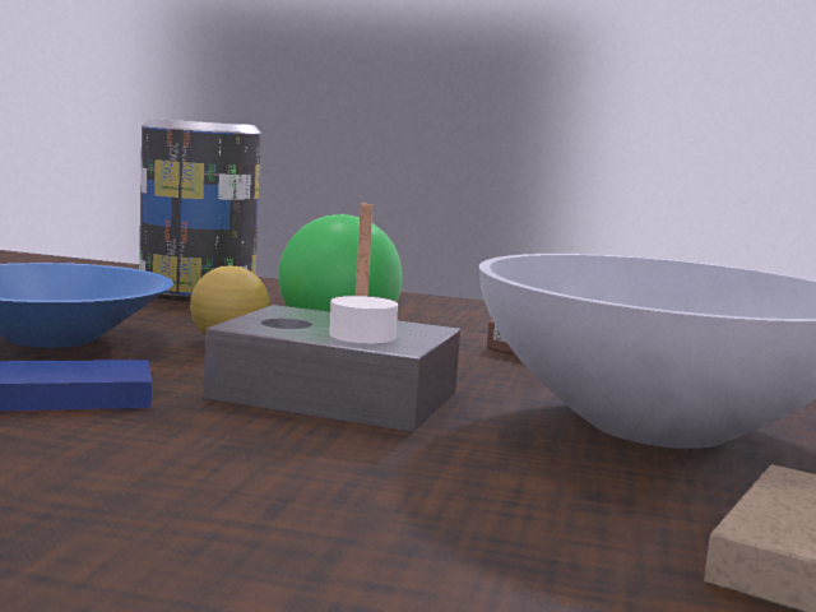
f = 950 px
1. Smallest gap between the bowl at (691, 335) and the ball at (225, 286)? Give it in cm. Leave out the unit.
12.5
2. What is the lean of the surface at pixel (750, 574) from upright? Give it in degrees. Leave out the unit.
0
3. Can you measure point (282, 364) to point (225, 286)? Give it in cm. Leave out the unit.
10.4
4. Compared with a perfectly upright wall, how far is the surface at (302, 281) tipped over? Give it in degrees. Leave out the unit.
0
